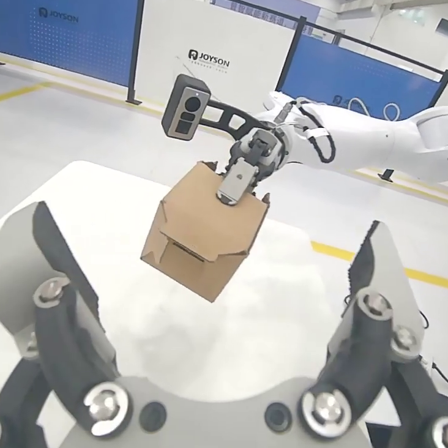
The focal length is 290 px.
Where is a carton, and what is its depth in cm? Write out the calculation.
Pixel: (204, 243)
Endpoints: (161, 200), (247, 255)
Span in the image = sqrt((247 - 161)**2 + (255 - 200)**2) = 102 px
Physical span ~ 8.2 cm
Depth = focal length * physical span / span in the image = 290 * 8.2 / 102 = 23.3 cm
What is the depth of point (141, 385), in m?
0.064
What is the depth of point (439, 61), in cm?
421.7
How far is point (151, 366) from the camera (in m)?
0.358
